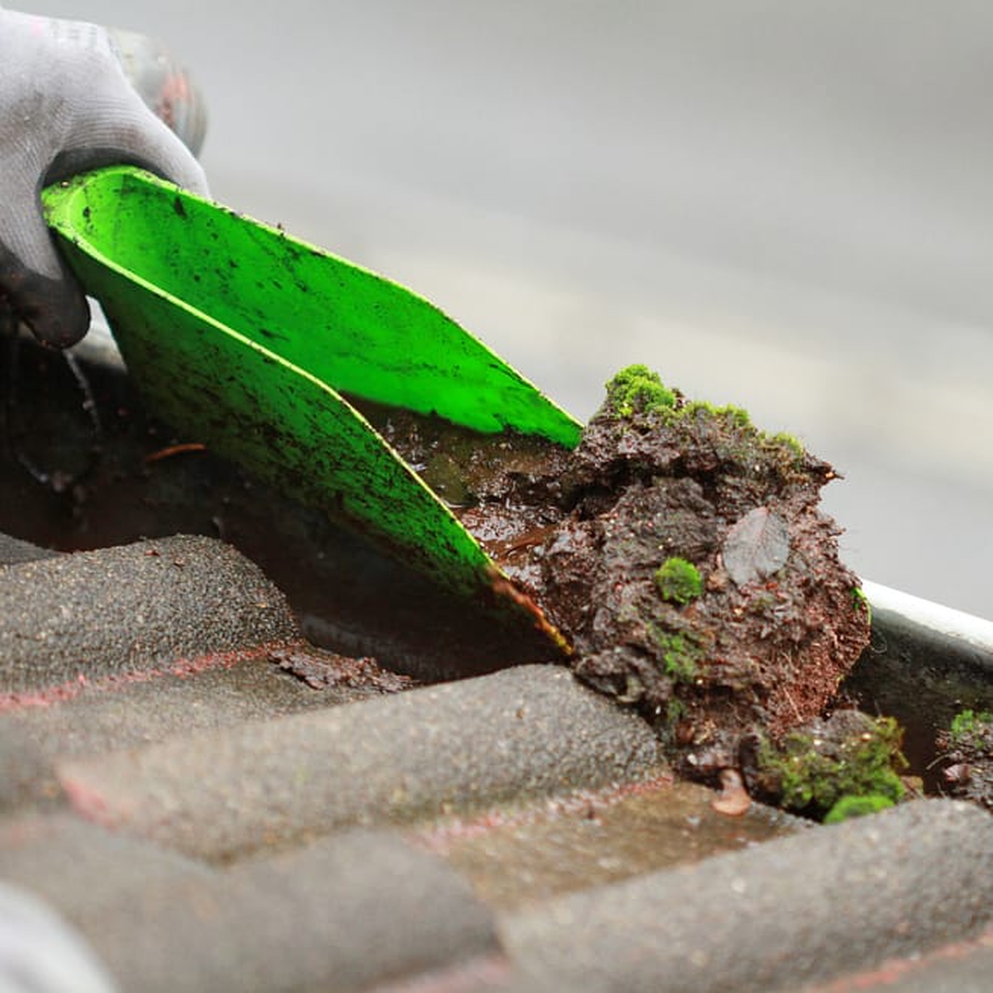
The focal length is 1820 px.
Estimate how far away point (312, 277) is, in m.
0.693
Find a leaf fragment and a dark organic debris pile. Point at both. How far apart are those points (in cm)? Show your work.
Leaf fragment: at (756, 545), depth: about 59.8 cm
Dark organic debris pile: at (677, 571), depth: about 58.7 cm
Offset across the image: about 2.8 cm
Depth offset = 59.8 - 58.7 = 1.1 cm
Distance = sqrt(offset across the image^2 + depth offset^2) = sqrt(2.8^2 + 1.1^2) = 3.0 cm
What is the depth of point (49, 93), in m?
0.693
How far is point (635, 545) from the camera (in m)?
0.603
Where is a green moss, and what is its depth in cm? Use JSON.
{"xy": [834, 767], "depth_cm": 55.2}
